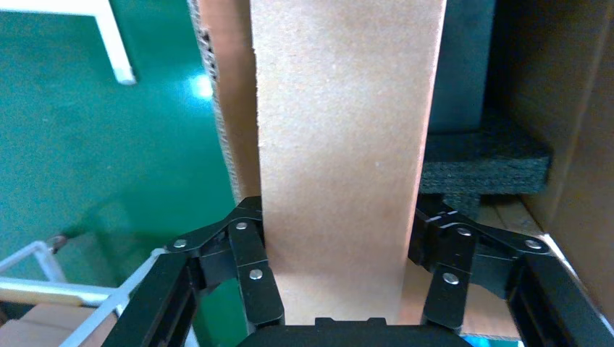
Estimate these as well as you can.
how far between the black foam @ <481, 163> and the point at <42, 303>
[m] about 1.592 meters
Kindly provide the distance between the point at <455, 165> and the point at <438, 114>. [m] about 0.102 meters
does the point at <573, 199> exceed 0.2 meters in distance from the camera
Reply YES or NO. YES
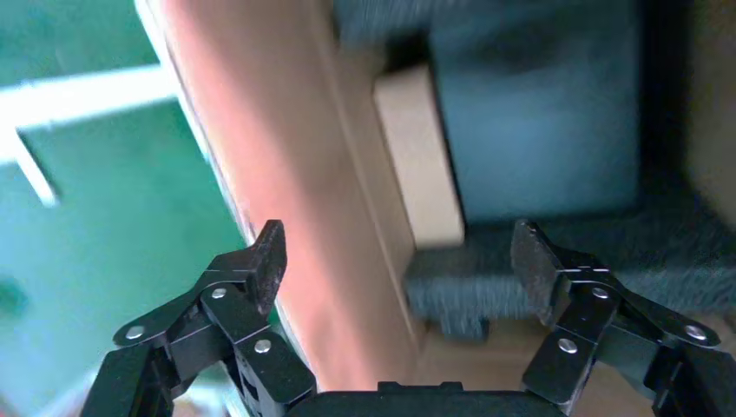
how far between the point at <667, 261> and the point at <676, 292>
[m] about 0.025 meters
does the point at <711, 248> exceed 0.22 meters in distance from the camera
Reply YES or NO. YES
